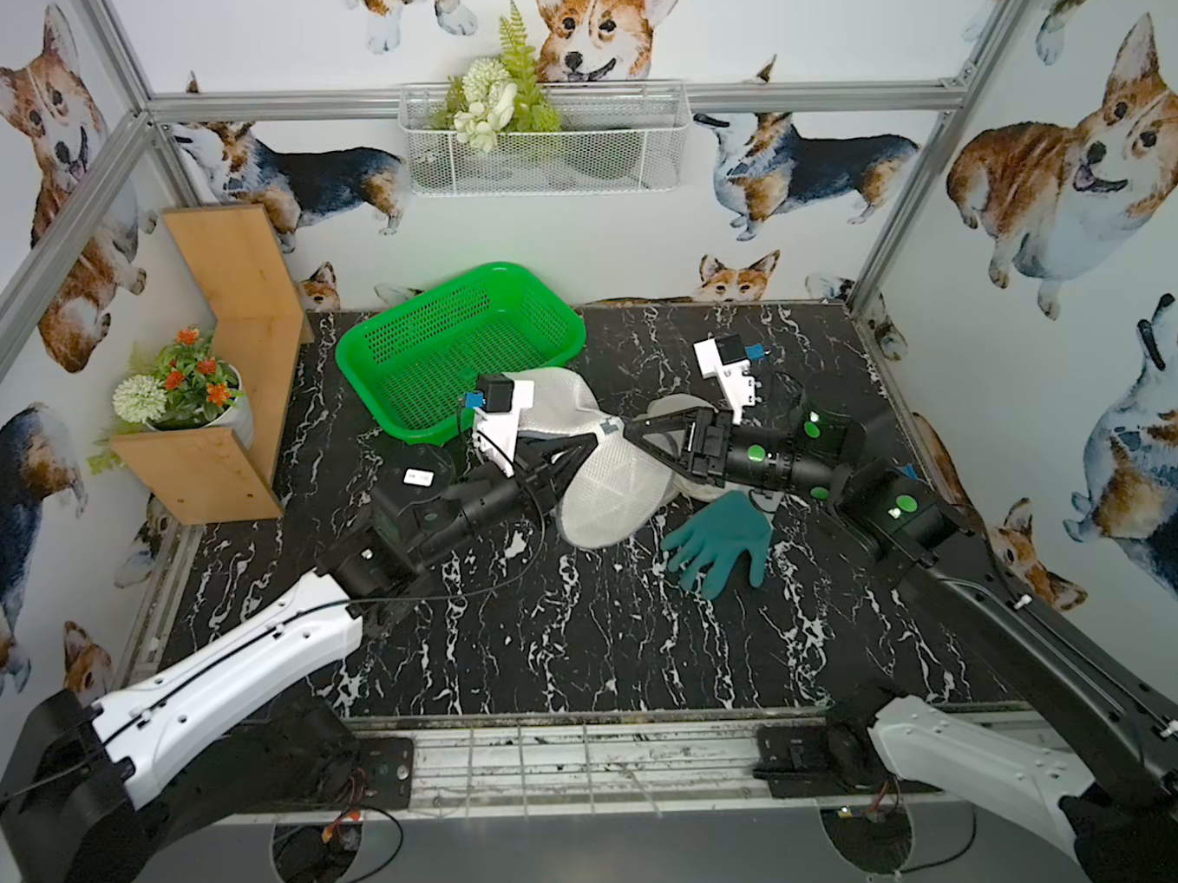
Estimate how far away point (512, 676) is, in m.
0.828
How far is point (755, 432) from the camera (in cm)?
60.0
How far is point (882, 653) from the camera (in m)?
0.843
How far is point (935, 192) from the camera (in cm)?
104.9
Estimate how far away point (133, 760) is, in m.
0.410
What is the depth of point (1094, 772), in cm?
43.3
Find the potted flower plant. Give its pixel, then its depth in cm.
(187, 385), 83.9 cm
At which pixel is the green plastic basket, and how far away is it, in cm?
(413, 362), 115.3 cm
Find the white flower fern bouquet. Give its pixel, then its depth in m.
(489, 101), 0.809 m
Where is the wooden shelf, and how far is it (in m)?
(202, 475), 0.853 m
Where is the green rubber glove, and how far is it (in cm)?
(731, 524), 94.5 cm
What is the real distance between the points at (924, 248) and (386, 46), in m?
0.920
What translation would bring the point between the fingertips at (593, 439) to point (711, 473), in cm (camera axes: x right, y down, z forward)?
9.6, 2.0, -8.8
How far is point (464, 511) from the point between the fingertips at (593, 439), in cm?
15.5
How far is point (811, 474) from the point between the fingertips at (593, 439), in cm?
20.5
